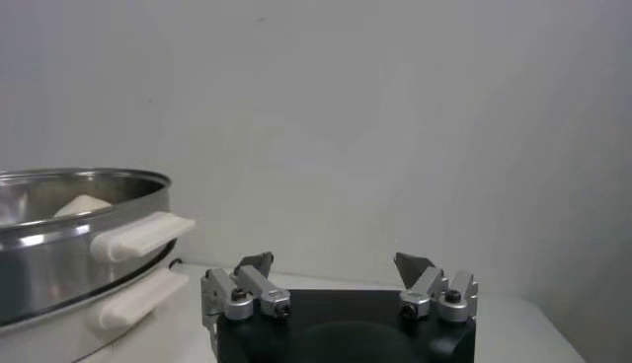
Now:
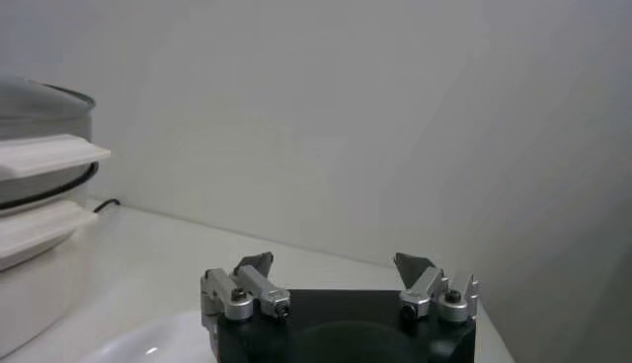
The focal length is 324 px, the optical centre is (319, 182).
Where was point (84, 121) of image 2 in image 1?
[165, 198]
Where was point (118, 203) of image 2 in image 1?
[181, 261]
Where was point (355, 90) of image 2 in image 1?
[385, 127]
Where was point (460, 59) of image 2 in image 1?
[479, 85]
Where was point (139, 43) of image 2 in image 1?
[187, 117]
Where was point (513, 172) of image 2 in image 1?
[552, 179]
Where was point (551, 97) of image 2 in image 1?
[574, 104]
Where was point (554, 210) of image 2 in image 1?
[602, 211]
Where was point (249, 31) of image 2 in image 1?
[282, 91]
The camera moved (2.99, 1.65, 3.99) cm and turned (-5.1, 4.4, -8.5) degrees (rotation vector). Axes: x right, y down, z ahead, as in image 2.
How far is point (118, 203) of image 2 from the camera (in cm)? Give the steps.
Same point in image 1: (181, 261)
Lens distortion: small
Without the rotation = (181, 261) rotated by (5.1, -4.4, 8.5) degrees = (145, 210)
Disparity in x = 145 - 118 = 27 px
Pixels from centre = 145 - 319 = -174 px
Depth = (focal length * move right - pixels from centre * move ahead) / disparity = (324 * 2.99 - (-174) * 3.99) / 27 = (968.76 - (-694.26)) / 27 = 1663.02 / 27 = 61.6 cm
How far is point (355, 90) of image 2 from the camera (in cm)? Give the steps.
Same point in image 1: (385, 127)
Lens distortion: small
Without the rotation = (385, 127) rotated by (5.1, -4.4, 8.5) degrees = (370, 107)
Disparity in y = 107 - 90 = 17 px
Pixels from centre = 107 - 182 = -75 px
Depth = (focal length * move down - pixels from centre * move ahead) / disparity = (324 * 1.65 - (-75) * 3.99) / 17 = (534.6 - (-299.25)) / 17 = 833.85 / 17 = 49.1 cm
